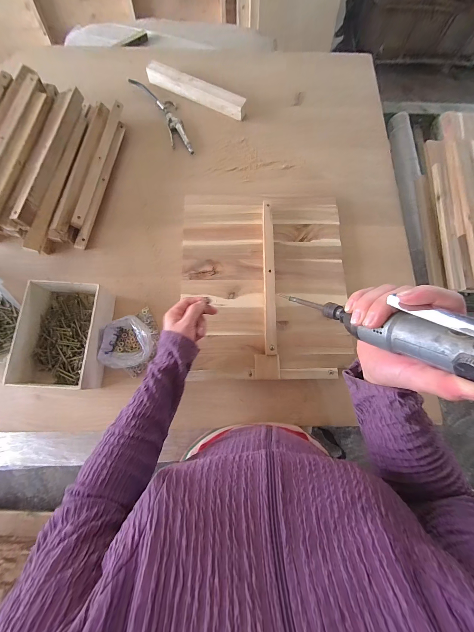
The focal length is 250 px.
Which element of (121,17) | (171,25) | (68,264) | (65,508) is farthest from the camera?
(121,17)

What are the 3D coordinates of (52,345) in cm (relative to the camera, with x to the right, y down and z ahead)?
(-35.2, 5.5, 47.8)

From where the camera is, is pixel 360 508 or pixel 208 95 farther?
pixel 208 95

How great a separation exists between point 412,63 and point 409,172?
5.329 feet

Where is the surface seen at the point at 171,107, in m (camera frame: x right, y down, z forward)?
(-0.169, -0.541, 0.650)

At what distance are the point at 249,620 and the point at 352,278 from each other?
1.726 feet

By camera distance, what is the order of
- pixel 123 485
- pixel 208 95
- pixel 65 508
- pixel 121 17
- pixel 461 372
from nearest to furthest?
pixel 461 372 < pixel 65 508 < pixel 123 485 < pixel 208 95 < pixel 121 17

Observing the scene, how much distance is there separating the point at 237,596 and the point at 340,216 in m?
0.63

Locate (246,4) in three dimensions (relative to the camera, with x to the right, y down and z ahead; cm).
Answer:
(4.4, -140.3, 113.0)

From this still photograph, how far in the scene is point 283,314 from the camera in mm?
514

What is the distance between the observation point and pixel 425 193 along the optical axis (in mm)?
701

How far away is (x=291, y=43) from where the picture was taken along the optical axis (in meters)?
1.18

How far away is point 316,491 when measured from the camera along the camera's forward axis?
0.23 m

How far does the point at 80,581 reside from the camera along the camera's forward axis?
0.19 m

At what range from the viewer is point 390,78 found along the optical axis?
5.736 feet

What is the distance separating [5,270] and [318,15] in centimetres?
162.1

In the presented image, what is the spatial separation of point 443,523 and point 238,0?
6.194ft

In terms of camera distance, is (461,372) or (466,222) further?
(466,222)

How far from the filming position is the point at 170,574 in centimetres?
16.8

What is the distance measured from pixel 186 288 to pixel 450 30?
2341 mm

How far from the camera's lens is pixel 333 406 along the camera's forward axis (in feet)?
1.60

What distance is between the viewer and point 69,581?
18.7 cm

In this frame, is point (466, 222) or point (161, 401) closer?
point (161, 401)
